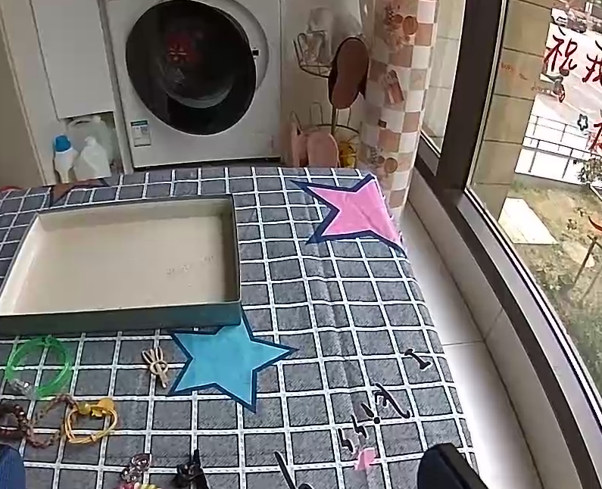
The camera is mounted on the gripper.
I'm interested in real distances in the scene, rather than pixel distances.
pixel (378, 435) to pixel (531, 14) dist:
44.6 in
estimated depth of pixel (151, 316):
18.7 in
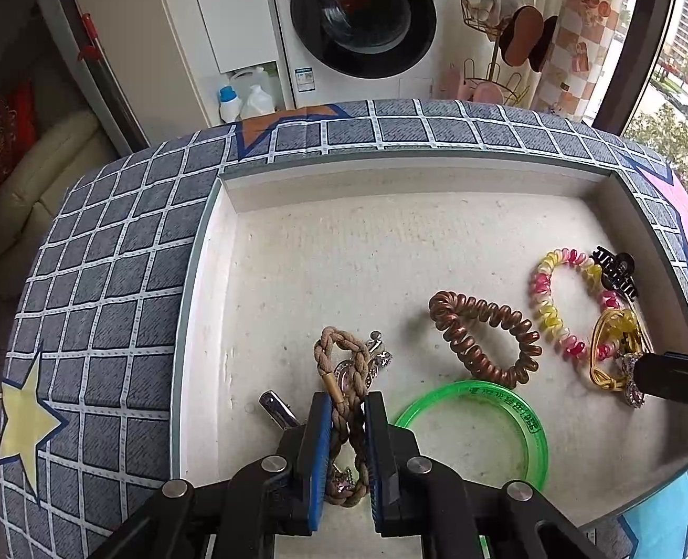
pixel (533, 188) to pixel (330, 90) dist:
46.6 in
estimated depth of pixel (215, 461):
5.1 in
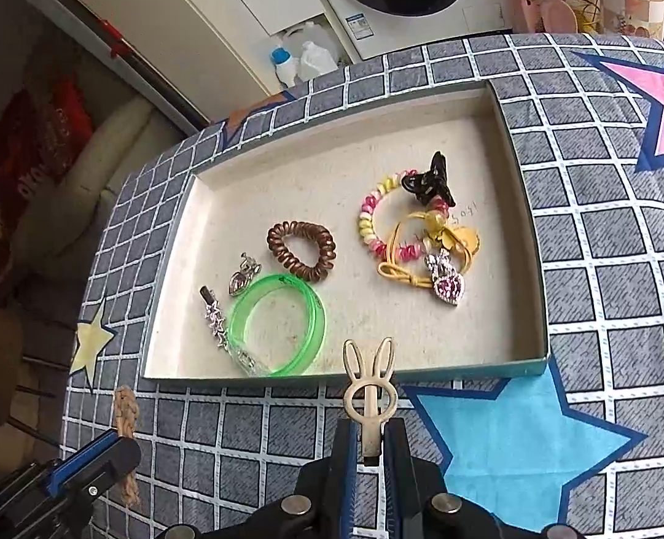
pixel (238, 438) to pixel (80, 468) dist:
4.9 in
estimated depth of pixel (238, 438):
9.7 in
